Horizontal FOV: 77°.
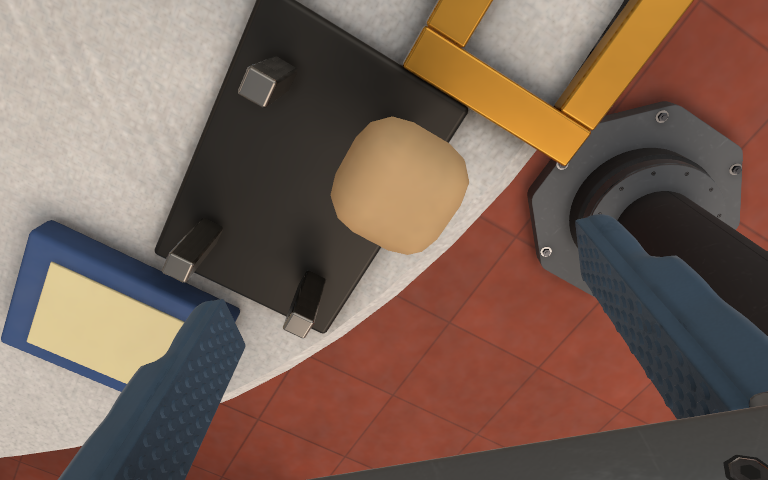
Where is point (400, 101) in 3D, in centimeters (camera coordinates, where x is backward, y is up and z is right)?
(-29.6, 8.4, 1.0)

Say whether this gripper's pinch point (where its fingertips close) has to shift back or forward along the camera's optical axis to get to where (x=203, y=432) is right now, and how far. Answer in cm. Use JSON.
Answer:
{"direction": "back", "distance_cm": 2.4}

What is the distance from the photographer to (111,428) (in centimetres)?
11.0

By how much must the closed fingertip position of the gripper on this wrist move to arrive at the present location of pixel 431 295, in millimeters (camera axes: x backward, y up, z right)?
(-1120, -130, 120)

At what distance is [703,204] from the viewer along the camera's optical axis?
993mm

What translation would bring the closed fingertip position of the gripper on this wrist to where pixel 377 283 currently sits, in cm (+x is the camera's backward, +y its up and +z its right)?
(-21.0, -1.8, -0.9)

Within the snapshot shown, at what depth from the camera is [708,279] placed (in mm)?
735

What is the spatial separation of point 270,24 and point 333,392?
1287mm

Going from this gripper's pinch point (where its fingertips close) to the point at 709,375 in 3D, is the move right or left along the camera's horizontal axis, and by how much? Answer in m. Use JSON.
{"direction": "right", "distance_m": 0.050}

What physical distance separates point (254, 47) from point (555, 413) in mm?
1432

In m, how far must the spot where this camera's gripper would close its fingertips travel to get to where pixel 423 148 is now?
0.084

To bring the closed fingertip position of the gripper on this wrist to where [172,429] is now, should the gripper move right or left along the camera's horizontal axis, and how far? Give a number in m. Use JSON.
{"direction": "left", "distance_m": 0.055}

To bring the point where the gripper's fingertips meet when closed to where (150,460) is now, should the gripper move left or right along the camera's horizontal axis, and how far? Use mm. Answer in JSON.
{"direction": "left", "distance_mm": 56}

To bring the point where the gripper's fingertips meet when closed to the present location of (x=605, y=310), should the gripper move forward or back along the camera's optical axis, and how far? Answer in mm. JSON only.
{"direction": "back", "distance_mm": 25}

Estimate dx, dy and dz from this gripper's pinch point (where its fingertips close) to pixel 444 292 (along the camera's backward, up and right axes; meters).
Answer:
(-1.114, -0.122, 0.153)

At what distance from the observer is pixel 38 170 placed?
334 millimetres

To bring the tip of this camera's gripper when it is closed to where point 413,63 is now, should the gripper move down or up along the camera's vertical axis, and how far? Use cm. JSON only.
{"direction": "up", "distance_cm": 11.7}

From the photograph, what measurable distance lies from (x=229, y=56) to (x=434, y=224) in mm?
174

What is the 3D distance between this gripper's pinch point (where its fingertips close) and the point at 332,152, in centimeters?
17.7

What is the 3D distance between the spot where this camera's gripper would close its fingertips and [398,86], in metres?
0.175
